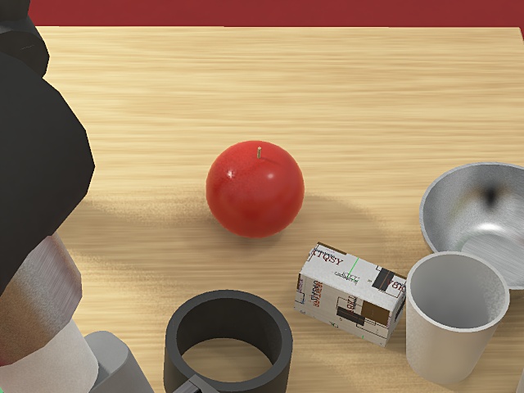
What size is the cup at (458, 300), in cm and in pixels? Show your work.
True size ≈ 9.8 cm
Opposite edges: (458, 251), (458, 381)
Apparent size = 381 - 251 = 130 px
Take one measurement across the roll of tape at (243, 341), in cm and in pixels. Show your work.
True size ≈ 9.1 cm
Opposite edges: (165, 341), (292, 341)
Apparent size = 292 - 165 = 127 px
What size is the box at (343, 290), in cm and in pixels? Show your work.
True size ≈ 8.5 cm
Opposite edges: (300, 272), (401, 315)
Apparent size = √((401 - 300)² + (315 - 272)²) = 110 px
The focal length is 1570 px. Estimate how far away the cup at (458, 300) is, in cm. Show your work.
Depth = focal length × true size / apparent size = 1570 × 9.8 / 130 = 118.4 cm
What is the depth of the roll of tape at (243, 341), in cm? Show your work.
Depth = focal length × true size / apparent size = 1570 × 9.1 / 127 = 112.5 cm
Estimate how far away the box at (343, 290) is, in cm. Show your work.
Depth = focal length × true size / apparent size = 1570 × 8.5 / 110 = 121.3 cm
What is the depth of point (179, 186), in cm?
128.8
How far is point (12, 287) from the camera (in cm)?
66.6
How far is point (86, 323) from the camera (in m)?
1.18
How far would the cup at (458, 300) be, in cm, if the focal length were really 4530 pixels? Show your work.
Depth = focal length × true size / apparent size = 4530 × 9.8 / 130 = 341.5 cm
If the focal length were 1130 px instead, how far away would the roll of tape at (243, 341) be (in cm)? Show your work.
Depth = focal length × true size / apparent size = 1130 × 9.1 / 127 = 81.0 cm
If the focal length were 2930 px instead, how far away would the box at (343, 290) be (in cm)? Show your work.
Depth = focal length × true size / apparent size = 2930 × 8.5 / 110 = 226.4 cm
